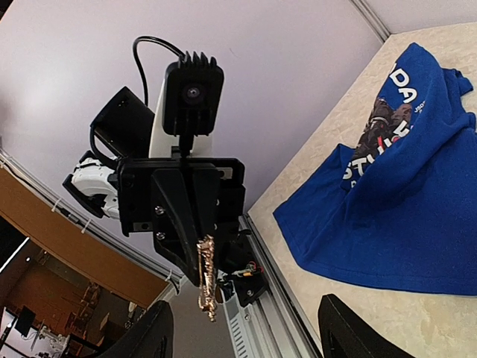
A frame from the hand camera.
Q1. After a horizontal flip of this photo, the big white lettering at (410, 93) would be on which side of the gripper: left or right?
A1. left

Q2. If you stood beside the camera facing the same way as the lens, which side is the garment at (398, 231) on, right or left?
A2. right

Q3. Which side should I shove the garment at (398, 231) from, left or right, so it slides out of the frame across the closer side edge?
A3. left

